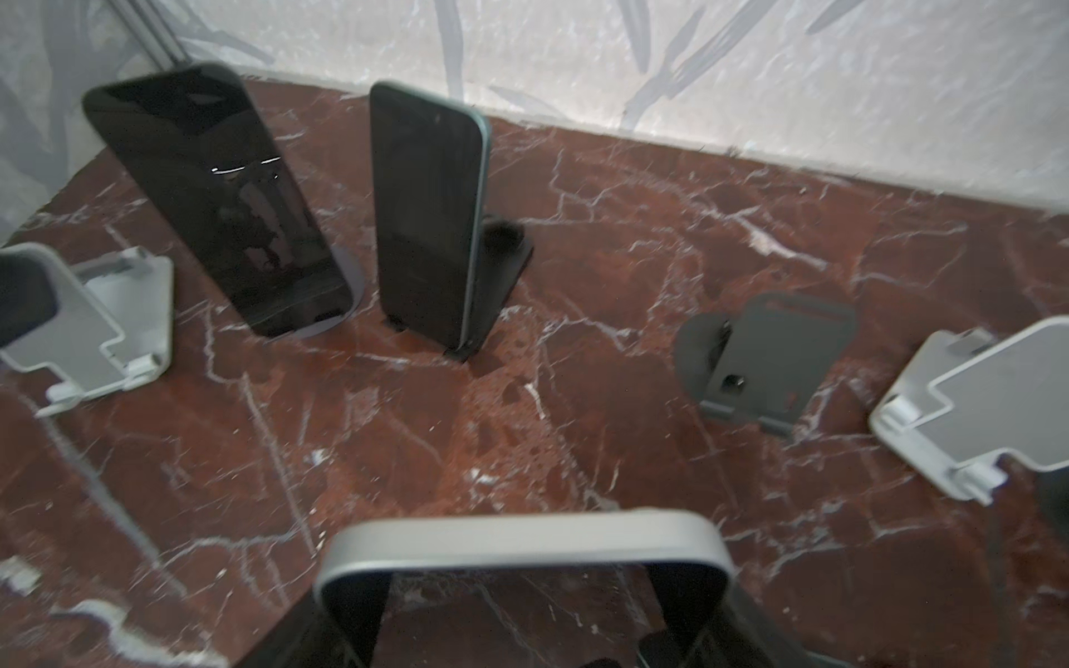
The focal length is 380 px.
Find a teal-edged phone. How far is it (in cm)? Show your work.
Location: (427, 215)
Opposite edges: (429, 94), (439, 342)
Apparent span = √((439 - 429)² + (342 - 94)²) = 248 px
Actual span ≈ 14.4 cm
Distance = focal length · actual span / apparent span = 380 · 14.4 / 248 = 22.1 cm
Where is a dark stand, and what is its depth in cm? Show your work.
Location: (763, 358)
Opposite edges: (741, 421), (778, 291)
Apparent span = √((778 - 741)² + (421 - 291)²) = 135 px
Actual span ≈ 8.3 cm
Distance = focal length · actual span / apparent span = 380 · 8.3 / 135 = 23.4 cm
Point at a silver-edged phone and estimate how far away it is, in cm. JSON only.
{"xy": [521, 539], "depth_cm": 6.0}
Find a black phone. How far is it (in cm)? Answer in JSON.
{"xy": [215, 202], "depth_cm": 21.5}
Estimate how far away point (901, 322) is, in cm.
29.8
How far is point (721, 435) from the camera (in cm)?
26.2
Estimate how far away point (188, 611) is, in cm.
22.2
